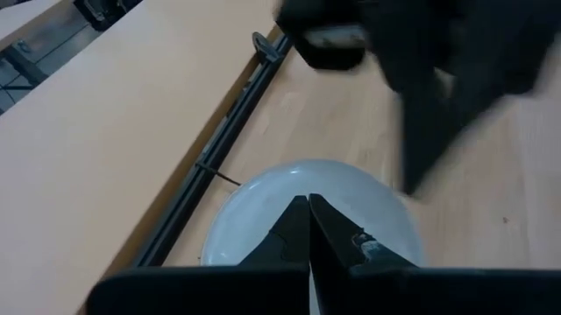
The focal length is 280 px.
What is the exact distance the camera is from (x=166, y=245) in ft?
1.044

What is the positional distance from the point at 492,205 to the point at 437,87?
19.8 centimetres

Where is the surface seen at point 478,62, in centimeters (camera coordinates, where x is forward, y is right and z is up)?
(11.3, 7.8, 3.9)

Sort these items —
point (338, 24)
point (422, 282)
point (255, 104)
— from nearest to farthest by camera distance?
1. point (422, 282)
2. point (338, 24)
3. point (255, 104)

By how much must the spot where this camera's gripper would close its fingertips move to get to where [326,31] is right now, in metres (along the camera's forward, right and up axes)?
(0.065, 0.017, 0.098)

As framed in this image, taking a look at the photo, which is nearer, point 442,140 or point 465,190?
point 442,140

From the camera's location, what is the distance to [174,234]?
1.075 feet

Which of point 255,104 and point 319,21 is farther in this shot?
point 255,104

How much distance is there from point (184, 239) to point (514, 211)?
328mm

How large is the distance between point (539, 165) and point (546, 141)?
0.030 meters

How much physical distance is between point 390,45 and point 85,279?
0.369 metres

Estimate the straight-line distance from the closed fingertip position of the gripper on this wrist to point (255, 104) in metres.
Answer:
0.345

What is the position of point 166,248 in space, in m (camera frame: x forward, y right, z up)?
(0.318, -0.131, -0.099)

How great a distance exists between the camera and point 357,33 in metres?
0.169

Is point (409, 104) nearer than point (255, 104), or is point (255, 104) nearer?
point (409, 104)

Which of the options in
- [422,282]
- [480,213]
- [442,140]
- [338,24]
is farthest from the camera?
[480,213]

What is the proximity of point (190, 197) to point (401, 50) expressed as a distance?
0.963 feet

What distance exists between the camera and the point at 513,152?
0.272 m

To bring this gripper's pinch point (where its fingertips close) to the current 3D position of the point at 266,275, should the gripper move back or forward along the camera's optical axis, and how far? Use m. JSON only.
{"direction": "back", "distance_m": 0.074}

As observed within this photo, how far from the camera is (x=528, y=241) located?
0.227 metres

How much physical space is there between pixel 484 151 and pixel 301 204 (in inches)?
10.63

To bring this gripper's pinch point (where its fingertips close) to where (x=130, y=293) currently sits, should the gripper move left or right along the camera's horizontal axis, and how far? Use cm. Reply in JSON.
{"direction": "left", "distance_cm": 2.9}

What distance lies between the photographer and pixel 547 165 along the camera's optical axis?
0.843ft

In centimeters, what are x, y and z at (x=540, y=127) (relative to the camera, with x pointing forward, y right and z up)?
(27.7, 25.5, 3.2)

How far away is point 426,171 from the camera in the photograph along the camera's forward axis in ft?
0.381

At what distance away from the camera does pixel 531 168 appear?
10.22 inches

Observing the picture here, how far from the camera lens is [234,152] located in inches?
15.39
